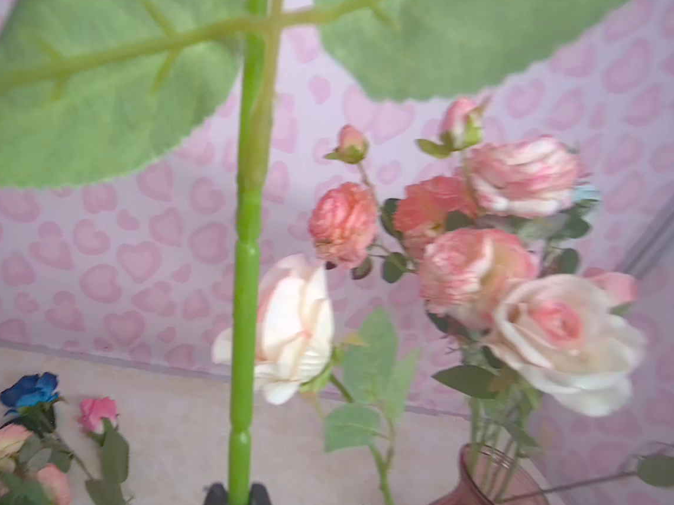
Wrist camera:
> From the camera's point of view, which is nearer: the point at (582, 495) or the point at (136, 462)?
point at (136, 462)
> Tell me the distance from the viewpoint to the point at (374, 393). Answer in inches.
9.5
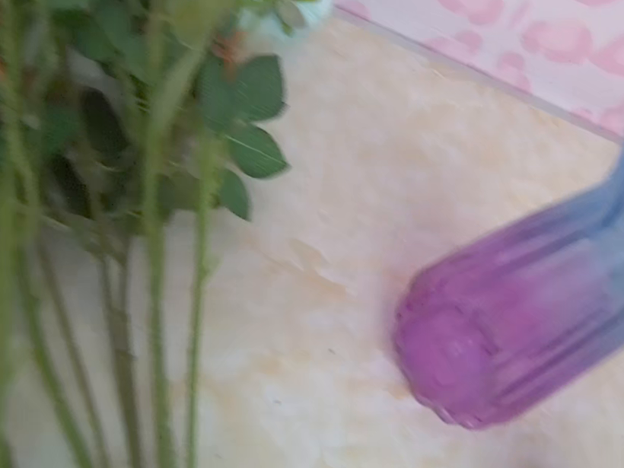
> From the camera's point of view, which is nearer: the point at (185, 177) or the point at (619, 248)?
point at (619, 248)
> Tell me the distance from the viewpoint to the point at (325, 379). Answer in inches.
12.5
